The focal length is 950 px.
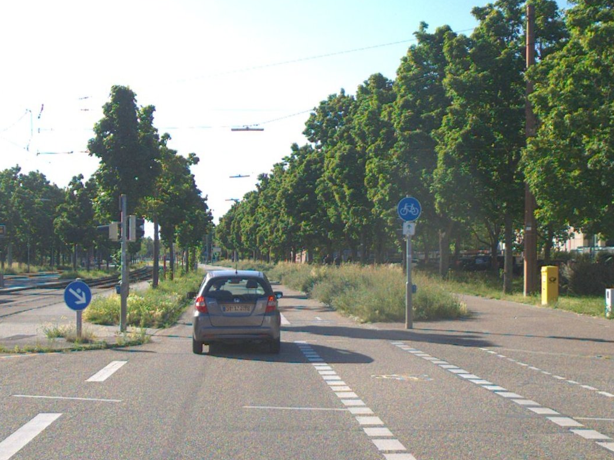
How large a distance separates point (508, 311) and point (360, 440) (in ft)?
68.1

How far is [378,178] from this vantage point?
53.2 m

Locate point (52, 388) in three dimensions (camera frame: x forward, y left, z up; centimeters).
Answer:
(1235, 336, -199)

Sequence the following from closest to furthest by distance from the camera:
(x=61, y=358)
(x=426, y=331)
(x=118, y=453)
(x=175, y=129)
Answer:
(x=118, y=453) → (x=61, y=358) → (x=426, y=331) → (x=175, y=129)

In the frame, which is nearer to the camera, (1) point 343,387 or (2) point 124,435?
(2) point 124,435

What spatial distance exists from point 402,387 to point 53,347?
819cm

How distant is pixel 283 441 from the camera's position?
28.6 feet

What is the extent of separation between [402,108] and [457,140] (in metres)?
12.3

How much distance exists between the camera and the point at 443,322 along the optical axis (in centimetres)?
2520

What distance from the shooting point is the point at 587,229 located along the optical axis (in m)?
27.7

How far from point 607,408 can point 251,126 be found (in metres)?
37.1

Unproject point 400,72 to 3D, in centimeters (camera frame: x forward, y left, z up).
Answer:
(6253, -609, 976)

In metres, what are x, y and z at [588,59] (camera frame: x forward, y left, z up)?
(27.31, -7.98, 4.60)

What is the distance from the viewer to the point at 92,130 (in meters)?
29.3

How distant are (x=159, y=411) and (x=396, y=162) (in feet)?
133

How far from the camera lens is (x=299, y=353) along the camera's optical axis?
17595 mm

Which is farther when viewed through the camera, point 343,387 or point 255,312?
point 255,312

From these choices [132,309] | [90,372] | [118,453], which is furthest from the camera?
[132,309]

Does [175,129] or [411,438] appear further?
[175,129]

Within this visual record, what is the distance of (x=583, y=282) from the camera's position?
47.3m

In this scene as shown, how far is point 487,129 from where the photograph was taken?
126 ft

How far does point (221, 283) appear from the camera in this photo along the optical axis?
18.6 metres

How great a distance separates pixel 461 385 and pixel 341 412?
303 centimetres
